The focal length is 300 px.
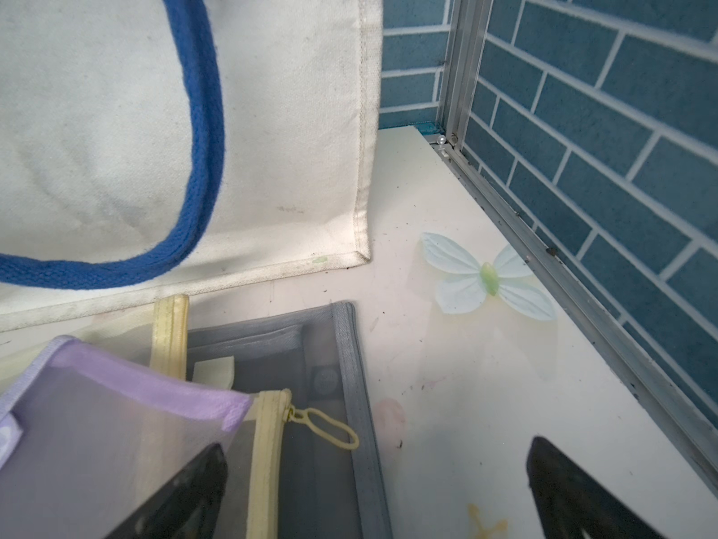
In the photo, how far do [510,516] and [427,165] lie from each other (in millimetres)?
310

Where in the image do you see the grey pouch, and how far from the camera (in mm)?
(329,373), 189 mm

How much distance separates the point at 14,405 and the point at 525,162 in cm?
44.0

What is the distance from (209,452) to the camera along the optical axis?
0.087 metres

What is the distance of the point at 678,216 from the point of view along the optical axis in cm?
22.3

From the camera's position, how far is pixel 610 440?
0.552ft

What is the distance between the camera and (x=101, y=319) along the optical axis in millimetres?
215

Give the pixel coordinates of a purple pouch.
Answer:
(96, 421)

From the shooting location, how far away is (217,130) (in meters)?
0.140

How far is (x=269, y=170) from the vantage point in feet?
0.596

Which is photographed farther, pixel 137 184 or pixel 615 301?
pixel 615 301

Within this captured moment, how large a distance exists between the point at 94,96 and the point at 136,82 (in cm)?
1.7

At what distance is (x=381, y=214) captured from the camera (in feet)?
0.970

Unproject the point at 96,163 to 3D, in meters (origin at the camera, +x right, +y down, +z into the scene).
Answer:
(-0.120, -0.045, 0.143)

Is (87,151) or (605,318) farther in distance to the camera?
(605,318)

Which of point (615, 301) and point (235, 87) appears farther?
point (615, 301)

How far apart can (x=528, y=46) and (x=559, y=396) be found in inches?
12.31

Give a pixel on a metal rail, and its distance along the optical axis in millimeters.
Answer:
[587, 326], 226 millimeters

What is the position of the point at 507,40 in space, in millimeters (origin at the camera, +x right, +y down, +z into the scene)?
(162, -231, 329)

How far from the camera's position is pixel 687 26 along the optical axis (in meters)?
0.196
